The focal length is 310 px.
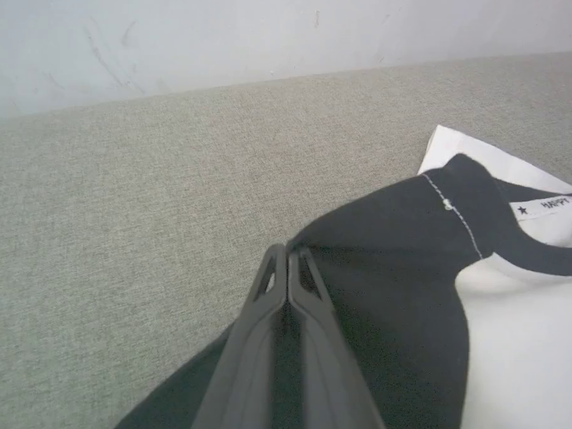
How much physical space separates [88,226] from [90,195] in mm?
26

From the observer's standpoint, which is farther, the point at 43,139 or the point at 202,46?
the point at 202,46

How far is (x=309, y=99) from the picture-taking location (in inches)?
11.35

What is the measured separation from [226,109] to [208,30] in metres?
0.161

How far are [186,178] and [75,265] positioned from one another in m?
0.081

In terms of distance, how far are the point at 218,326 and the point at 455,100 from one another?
30.2 centimetres

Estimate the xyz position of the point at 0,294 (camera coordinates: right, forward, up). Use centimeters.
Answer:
(-14.7, 16.1, -4.1)

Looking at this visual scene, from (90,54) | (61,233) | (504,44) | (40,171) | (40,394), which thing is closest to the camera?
(40,394)

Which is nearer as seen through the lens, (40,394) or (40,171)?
(40,394)

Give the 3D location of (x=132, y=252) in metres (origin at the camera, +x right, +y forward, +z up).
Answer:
(-0.085, 0.176, -0.021)

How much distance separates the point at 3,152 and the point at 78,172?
7.4 cm

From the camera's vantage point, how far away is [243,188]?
0.208m

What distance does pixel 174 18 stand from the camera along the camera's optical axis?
345 millimetres

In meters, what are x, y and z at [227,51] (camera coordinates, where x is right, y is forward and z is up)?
(-0.074, 0.392, 0.206)

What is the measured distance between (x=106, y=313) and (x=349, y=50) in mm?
435

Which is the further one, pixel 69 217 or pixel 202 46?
pixel 202 46

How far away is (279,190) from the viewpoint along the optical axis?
0.678 ft

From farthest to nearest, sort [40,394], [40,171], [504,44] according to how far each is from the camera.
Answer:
[504,44] → [40,171] → [40,394]

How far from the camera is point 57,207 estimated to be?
0.197m

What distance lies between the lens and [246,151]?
234 mm

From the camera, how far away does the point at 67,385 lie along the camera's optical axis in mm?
136

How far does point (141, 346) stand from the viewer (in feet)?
0.480

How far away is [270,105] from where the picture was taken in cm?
28.0
